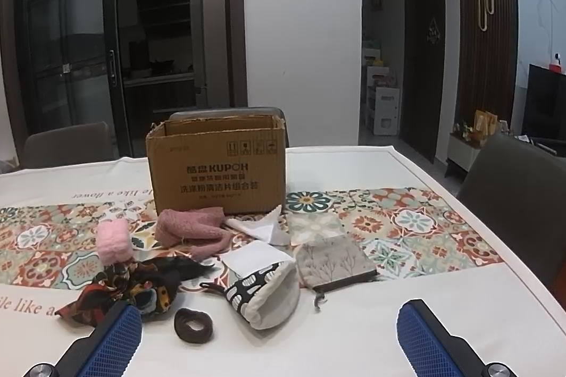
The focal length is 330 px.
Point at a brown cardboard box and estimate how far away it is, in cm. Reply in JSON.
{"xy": [226, 162], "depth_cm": 53.2}
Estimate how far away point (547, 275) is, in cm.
44.3
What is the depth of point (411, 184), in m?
0.69
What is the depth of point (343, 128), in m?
1.70
